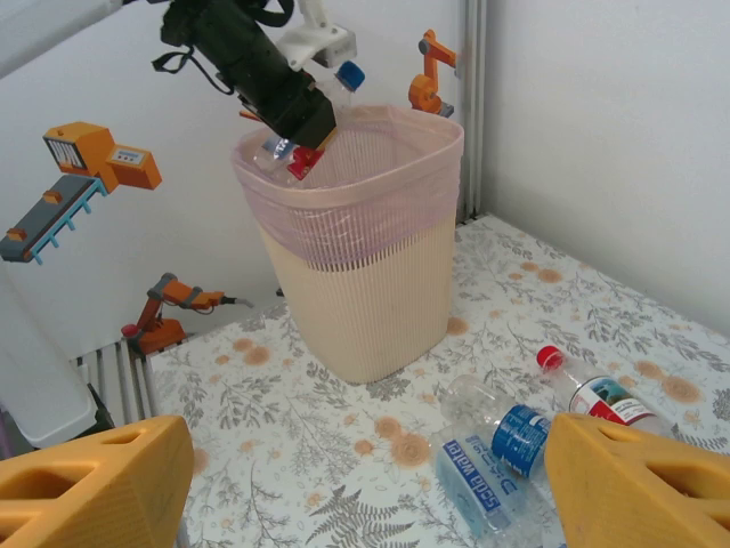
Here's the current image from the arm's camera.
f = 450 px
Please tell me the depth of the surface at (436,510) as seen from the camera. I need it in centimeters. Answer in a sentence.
From the lens, the surface at (436,510) is about 46.5 cm away.
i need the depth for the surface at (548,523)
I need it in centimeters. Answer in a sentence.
The range from the camera to the surface at (548,523) is 44.2 cm.
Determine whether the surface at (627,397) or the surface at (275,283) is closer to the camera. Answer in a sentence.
Between the surface at (627,397) and the surface at (275,283), the lens is nearest to the surface at (627,397).
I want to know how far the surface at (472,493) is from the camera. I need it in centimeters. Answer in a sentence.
The distance between the lens and the surface at (472,493) is 41.8 cm.
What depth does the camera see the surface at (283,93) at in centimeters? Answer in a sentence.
The z-distance from the camera to the surface at (283,93) is 44.1 cm.
